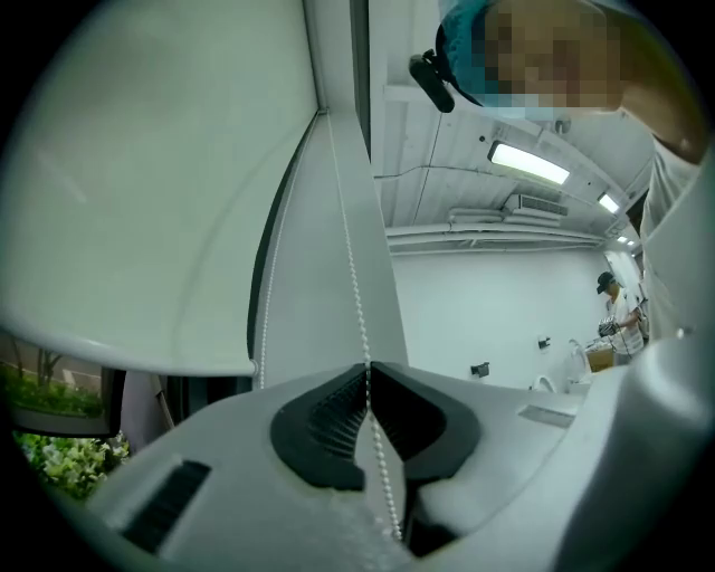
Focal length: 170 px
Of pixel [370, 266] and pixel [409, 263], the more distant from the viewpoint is pixel [409, 263].
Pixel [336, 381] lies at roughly 8 cm from the camera.
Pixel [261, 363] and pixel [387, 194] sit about 178 cm from each other.
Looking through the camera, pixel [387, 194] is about 160 cm away.
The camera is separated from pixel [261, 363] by 22 cm.
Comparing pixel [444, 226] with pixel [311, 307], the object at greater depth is pixel [444, 226].
